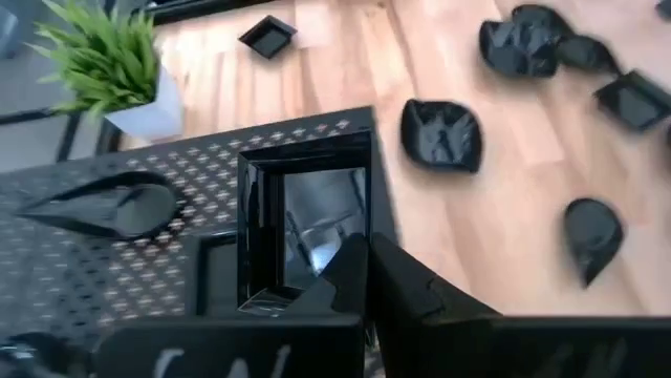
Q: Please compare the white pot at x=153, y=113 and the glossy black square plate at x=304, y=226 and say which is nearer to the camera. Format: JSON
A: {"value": "glossy black square plate"}
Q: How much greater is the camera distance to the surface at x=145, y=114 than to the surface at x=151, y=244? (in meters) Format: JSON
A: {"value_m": 0.160}
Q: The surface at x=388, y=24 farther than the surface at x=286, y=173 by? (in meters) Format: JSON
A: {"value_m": 0.337}
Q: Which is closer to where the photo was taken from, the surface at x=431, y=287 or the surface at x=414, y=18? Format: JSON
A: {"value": "surface at x=431, y=287"}
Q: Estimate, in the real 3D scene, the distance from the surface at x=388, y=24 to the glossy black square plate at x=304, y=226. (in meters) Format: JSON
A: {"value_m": 0.429}
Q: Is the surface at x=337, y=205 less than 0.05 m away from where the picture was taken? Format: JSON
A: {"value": false}
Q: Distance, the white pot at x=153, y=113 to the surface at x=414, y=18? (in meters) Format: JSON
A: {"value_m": 0.364}
